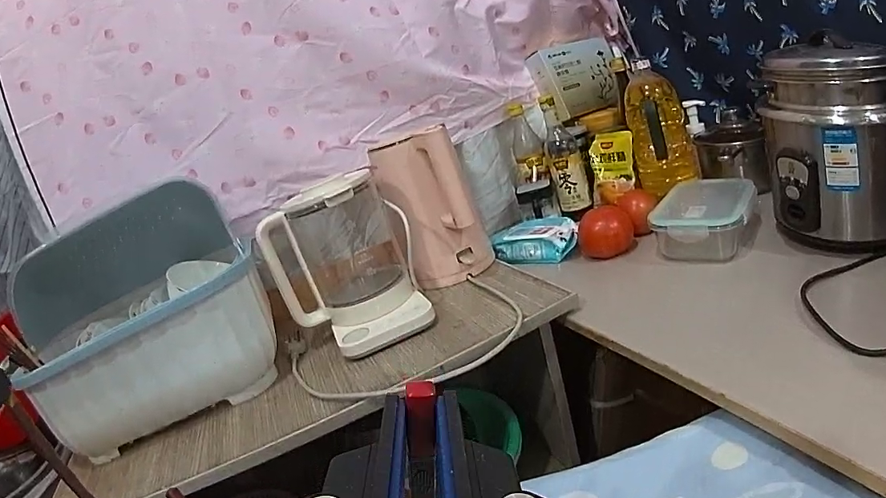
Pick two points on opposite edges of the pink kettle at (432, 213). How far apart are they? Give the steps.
Actual span ≈ 23.7 cm
Edges: (405, 137), (457, 281)
Span in the image = sqrt((457 - 405)^2 + (281 - 137)^2) = 153 px
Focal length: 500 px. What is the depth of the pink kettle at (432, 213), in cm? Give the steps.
Distance from the camera = focal length * actual span / span in the image = 500 * 23.7 / 153 = 77.5 cm
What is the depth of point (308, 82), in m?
0.807
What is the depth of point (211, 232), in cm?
72.2
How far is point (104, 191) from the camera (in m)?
0.725
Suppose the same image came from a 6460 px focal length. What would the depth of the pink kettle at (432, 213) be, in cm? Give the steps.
Distance from the camera = focal length * actual span / span in the image = 6460 * 23.7 / 153 = 1000.7 cm
